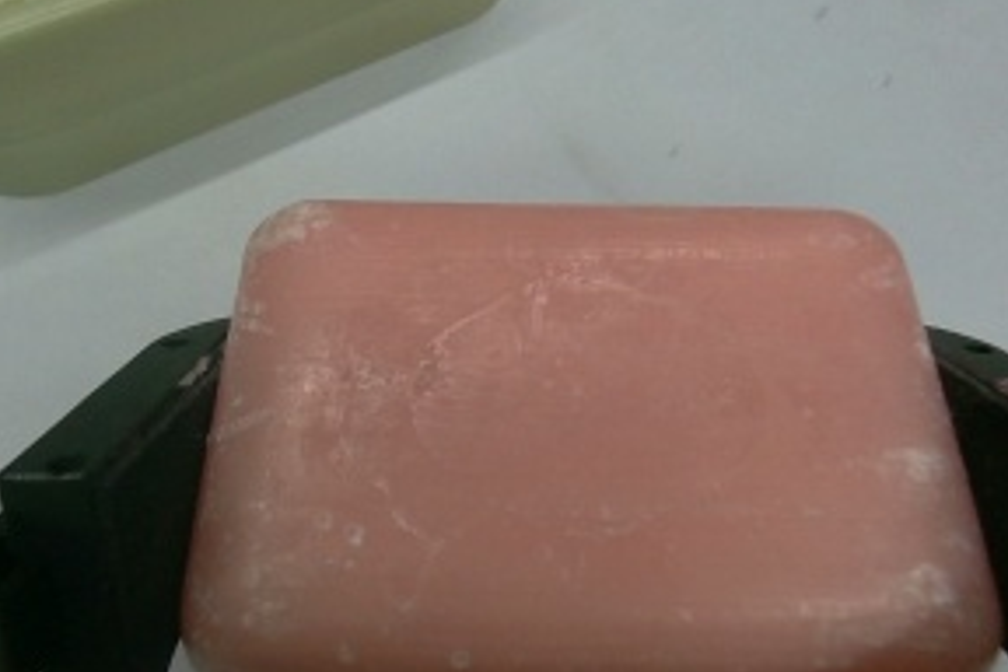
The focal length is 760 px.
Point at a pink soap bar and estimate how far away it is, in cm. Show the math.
Pixel: (586, 477)
Opposite edges: (210, 447), (955, 460)
Span in the image = √((955 − 210)² + (460 − 447)²) = 745 px
Actual span ≈ 7.1 cm
Distance from the camera = focal length × actual span / span in the image = 760 × 7.1 / 745 = 7.2 cm
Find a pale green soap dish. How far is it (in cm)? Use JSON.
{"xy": [75, 26], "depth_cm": 12.2}
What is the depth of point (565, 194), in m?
0.146
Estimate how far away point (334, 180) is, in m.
0.146
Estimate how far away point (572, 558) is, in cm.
6.6
